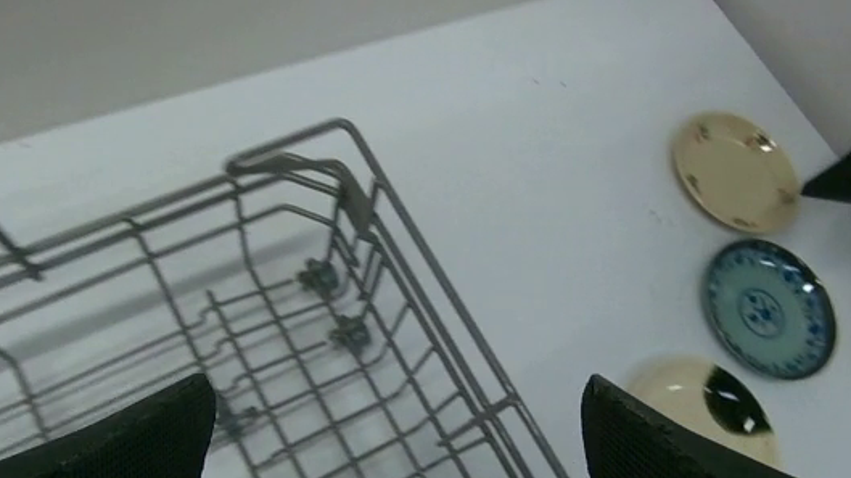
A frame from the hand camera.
Does the blue-and-white plate seen at x=766, y=301 measure narrower than 0.08 m?
Answer:
nope
If the beige plate seen at x=731, y=164 had to go to where the blue-and-white plate seen at x=766, y=301 is, what would the move be in the camera's left/right, up/down and forward/back directions? Give it in m.
Answer:
right 0.006 m; down 0.153 m; back 0.060 m
